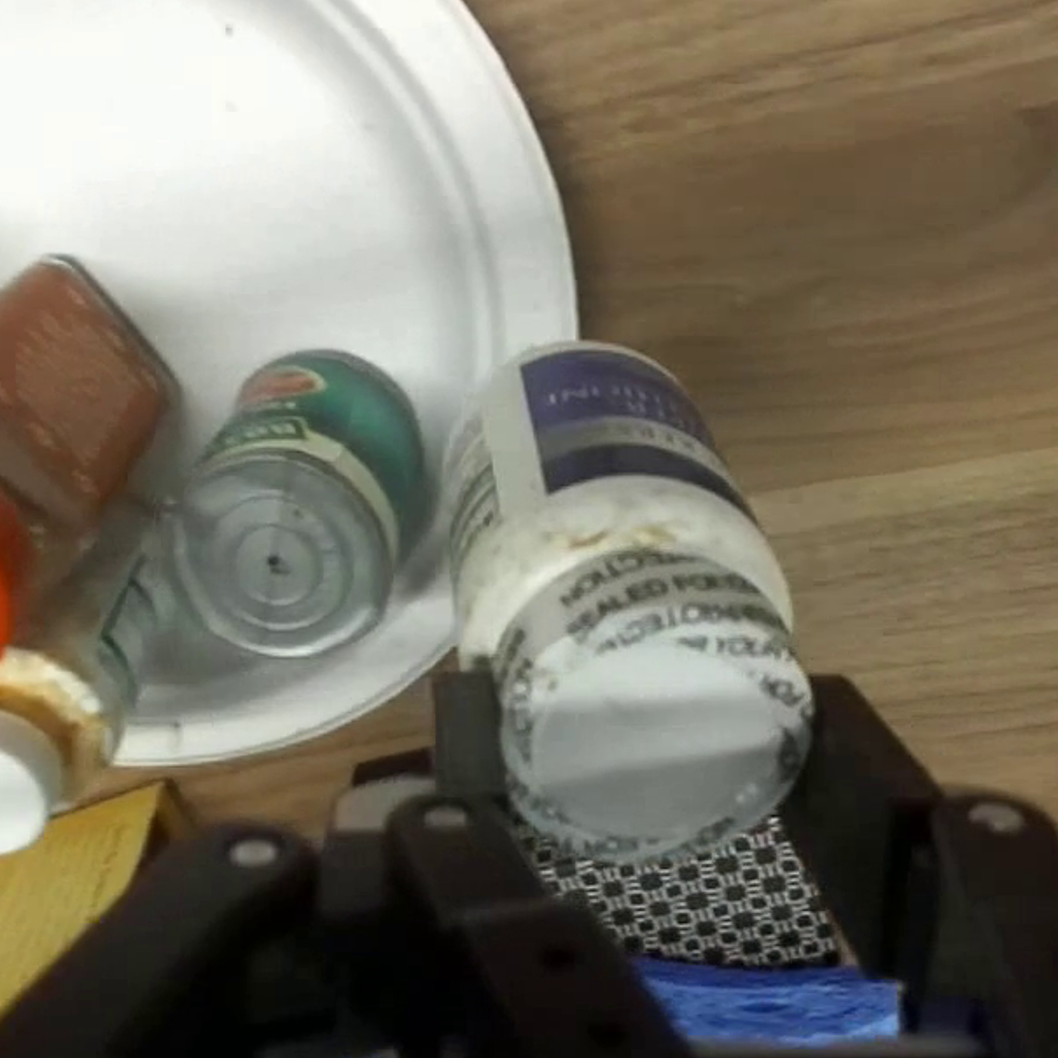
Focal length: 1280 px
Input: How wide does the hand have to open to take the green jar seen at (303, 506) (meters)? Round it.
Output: 0.04 m
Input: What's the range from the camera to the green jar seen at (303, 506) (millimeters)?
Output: It's about 242 mm away.
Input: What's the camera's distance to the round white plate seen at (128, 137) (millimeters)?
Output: Estimated at 271 mm.
